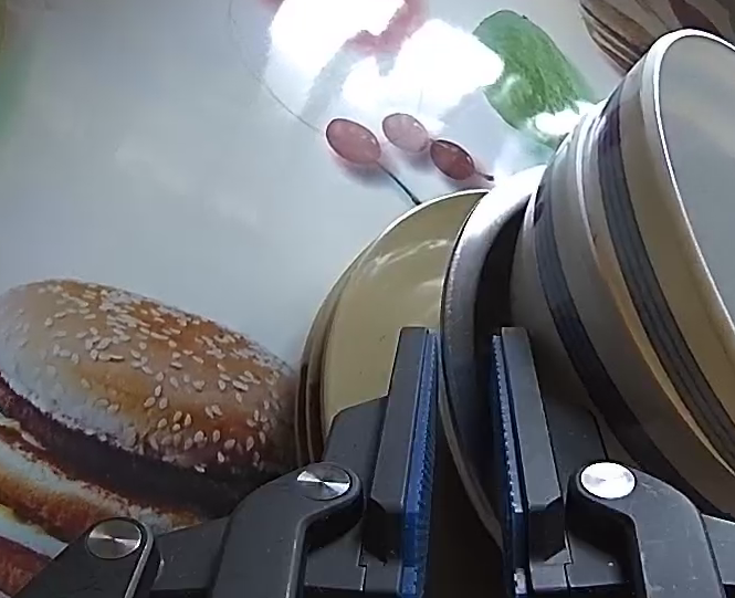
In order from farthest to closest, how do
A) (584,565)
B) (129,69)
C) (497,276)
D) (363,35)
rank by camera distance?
(363,35)
(129,69)
(497,276)
(584,565)

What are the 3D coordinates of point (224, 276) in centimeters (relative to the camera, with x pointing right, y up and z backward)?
(-3.8, 0.5, -18.0)

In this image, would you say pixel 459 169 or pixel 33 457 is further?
pixel 459 169

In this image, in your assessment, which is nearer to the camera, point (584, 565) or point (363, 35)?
point (584, 565)

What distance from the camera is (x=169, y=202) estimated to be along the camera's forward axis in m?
0.180

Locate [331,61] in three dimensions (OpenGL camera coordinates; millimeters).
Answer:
(-15, 86, -236)

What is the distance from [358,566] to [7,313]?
0.365ft

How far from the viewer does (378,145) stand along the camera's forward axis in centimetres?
23.0

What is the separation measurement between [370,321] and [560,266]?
5.5cm

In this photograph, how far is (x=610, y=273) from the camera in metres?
0.101

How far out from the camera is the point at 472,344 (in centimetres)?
12.5

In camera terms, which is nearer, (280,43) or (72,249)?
(72,249)

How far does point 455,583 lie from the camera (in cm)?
13.6

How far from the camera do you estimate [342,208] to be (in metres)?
0.210

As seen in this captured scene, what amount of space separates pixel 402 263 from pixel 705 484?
0.091 metres

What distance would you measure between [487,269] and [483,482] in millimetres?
42

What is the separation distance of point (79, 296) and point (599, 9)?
364 millimetres

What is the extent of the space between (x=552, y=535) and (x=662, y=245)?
1.79 inches

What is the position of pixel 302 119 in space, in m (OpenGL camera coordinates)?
(-0.022, 0.058, -0.217)

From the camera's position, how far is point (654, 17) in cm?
43.6

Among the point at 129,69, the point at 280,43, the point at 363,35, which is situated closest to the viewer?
the point at 129,69

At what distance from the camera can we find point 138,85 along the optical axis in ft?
0.623

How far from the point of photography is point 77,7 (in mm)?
189
